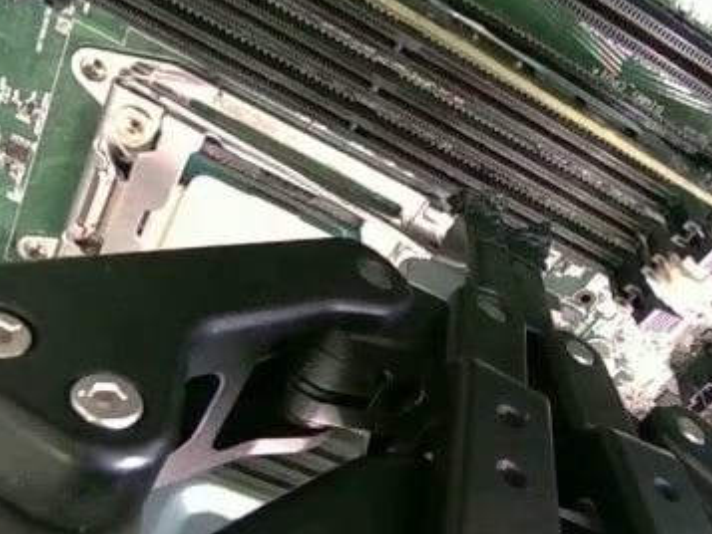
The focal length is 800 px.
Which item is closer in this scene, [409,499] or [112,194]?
[409,499]

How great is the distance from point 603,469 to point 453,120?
0.312 feet

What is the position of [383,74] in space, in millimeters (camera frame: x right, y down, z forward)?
(6, -39, 165)

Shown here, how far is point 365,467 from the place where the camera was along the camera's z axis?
0.084 metres

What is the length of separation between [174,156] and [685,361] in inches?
5.45

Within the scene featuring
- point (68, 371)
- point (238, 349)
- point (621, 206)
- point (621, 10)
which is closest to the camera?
point (68, 371)

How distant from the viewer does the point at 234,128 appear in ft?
0.586

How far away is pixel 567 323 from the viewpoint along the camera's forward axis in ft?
0.656

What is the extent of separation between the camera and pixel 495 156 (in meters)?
0.172

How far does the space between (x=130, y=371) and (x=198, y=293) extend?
17mm

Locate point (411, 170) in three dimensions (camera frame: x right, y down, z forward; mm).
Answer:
(13, -22, 180)

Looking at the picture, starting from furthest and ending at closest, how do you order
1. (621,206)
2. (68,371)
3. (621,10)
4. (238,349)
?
(621,206) → (621,10) → (238,349) → (68,371)

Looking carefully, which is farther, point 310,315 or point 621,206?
point 621,206

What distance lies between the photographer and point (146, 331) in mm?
84

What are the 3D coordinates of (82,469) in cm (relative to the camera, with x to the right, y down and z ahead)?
(-2.3, 1.7, 6.8)

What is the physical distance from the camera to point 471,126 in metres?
0.168

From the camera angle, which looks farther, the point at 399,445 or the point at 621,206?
the point at 621,206

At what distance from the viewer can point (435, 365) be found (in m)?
0.105

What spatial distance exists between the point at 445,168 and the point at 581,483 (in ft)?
0.308

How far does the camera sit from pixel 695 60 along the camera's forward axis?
0.147 meters

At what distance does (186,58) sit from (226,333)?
3.89 inches

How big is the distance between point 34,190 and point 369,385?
0.123m

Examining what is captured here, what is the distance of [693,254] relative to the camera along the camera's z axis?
16.5cm
